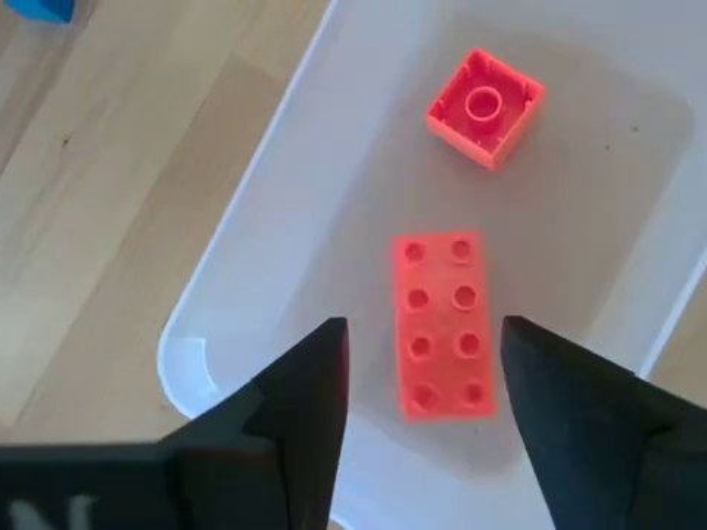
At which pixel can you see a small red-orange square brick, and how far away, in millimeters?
[485, 108], 182 millimeters

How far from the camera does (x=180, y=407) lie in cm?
15.2

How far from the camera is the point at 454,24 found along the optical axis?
0.20 m

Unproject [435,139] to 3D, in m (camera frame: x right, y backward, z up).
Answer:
(0.035, -0.203, 0.053)

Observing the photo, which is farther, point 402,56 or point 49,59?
point 49,59

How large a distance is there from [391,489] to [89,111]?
0.25 meters

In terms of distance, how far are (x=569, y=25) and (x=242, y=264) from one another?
0.17m

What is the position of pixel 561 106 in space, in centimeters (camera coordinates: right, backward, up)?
(8.3, -18.7, 6.3)

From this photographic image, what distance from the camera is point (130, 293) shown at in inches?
9.64

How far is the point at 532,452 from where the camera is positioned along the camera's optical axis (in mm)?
90

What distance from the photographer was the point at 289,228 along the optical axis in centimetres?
21.7

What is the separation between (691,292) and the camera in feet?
0.55

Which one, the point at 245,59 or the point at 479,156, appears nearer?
the point at 479,156

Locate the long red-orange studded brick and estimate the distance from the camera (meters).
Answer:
[441,327], 0.166 meters

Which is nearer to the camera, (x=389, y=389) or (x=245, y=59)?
(x=389, y=389)

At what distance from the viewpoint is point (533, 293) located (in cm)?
18.4

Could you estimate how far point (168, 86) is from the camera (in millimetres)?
250

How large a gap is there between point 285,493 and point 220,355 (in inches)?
4.69

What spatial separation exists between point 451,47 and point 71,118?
0.21 m
